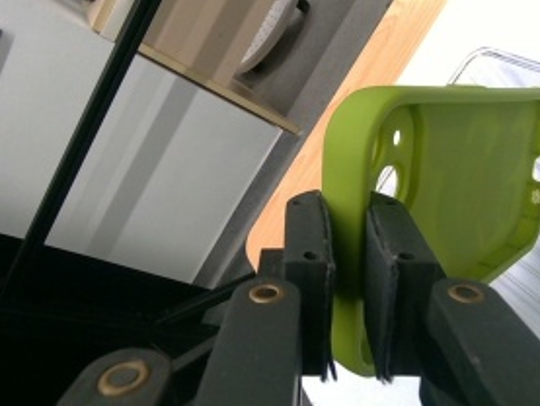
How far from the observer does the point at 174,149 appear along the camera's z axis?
1391 mm

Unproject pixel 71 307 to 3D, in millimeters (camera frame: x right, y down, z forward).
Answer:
(-547, 288, 1203)

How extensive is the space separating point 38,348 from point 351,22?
141.5cm

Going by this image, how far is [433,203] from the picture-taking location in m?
0.135

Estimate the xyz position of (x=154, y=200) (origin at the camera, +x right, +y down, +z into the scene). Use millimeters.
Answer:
(-384, -10, 1454)

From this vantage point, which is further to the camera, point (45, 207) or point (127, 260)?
point (127, 260)

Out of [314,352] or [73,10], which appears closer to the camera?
[314,352]

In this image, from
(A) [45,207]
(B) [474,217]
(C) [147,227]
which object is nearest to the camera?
(B) [474,217]

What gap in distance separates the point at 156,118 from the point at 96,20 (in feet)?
0.995

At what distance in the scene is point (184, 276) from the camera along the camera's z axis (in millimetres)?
1673

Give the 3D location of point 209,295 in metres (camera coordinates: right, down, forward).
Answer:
(-0.192, 0.298, 1.377)

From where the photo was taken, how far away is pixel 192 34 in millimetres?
1268

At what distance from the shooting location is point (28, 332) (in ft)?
3.675

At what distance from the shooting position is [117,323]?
4.066 ft

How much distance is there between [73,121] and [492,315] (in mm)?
1335

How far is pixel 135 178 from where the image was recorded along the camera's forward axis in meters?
1.391

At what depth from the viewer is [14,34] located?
3.575 feet

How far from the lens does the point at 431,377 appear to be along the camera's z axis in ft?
0.228

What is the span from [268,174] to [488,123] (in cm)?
143.5

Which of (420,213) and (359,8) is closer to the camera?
(420,213)

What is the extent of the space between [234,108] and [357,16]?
1.856 ft

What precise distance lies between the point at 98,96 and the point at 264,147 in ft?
2.223

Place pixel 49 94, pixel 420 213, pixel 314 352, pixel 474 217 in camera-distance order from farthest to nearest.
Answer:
pixel 49 94 > pixel 474 217 > pixel 420 213 > pixel 314 352
